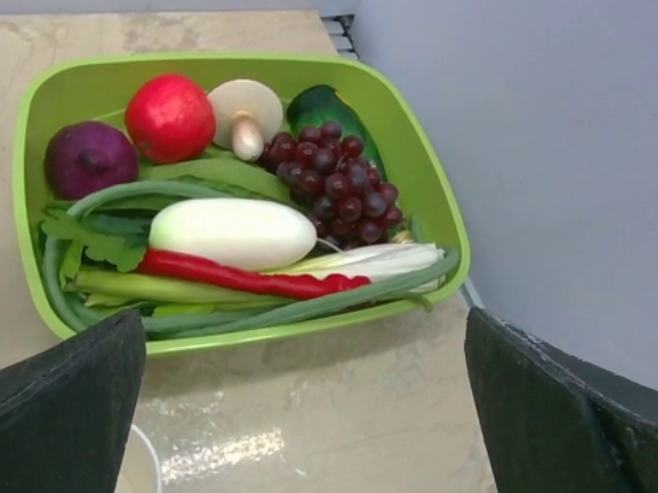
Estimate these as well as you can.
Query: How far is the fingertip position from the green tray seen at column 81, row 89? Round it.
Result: About 43 cm from the green tray.
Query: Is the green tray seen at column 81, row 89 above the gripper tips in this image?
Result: Yes.
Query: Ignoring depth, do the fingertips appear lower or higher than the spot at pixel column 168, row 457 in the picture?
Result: The fingertips are higher in the picture.
